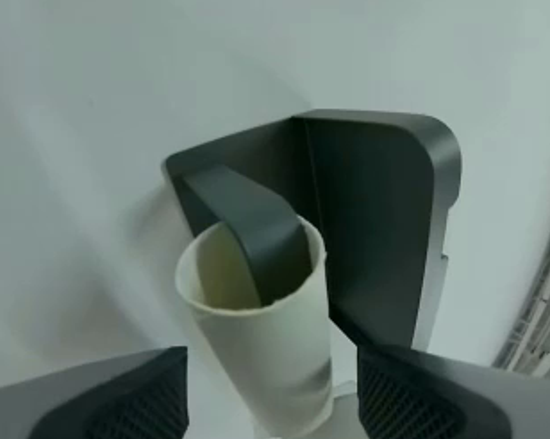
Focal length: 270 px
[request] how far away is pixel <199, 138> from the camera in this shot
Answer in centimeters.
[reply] 14.4 cm
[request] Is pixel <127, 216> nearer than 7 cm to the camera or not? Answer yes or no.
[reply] no
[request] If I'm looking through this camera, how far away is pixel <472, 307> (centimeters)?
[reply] 55.7 cm
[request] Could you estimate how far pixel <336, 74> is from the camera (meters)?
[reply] 0.170 m
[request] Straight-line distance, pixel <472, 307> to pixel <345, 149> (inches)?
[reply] 26.4 in
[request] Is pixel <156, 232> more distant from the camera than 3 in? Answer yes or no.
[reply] yes
